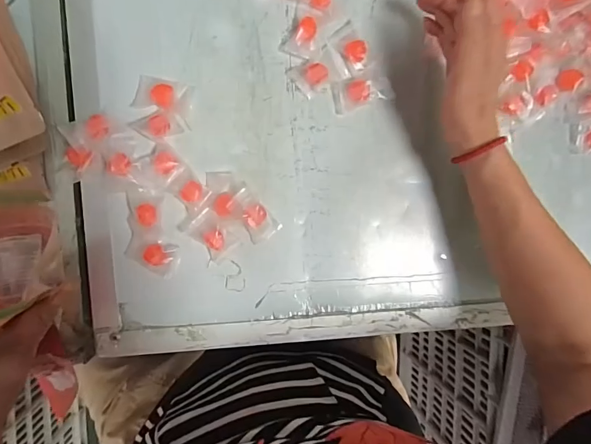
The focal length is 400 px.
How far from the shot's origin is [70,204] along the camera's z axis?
14.86 inches

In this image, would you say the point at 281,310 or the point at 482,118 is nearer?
the point at 482,118

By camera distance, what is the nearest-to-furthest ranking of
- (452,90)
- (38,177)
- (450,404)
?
(452,90)
(38,177)
(450,404)

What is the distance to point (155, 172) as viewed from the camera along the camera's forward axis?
377mm

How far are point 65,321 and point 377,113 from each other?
367mm

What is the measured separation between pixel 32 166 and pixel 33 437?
76.1 centimetres

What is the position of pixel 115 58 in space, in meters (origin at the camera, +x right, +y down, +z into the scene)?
(-0.172, -0.156, 0.375)

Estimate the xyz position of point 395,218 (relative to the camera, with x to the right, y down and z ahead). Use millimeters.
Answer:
(102, -3, 414)

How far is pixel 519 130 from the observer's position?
421mm

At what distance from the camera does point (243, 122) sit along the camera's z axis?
38.8 cm

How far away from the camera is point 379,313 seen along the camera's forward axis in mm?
410

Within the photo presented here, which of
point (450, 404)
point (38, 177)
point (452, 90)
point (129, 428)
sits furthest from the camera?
point (450, 404)

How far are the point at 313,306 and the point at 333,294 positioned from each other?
0.024m

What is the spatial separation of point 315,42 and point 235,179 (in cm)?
15.3

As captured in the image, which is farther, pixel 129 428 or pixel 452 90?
pixel 129 428

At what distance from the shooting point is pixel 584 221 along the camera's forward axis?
442 millimetres

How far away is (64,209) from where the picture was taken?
37.6 centimetres

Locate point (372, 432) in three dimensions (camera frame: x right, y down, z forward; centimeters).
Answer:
(5.2, 14.5, 27.6)

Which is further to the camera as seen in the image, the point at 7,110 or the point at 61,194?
the point at 61,194

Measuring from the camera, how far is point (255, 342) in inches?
15.65

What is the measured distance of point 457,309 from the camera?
422 millimetres

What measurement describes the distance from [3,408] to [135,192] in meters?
0.198

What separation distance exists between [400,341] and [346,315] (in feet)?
2.753
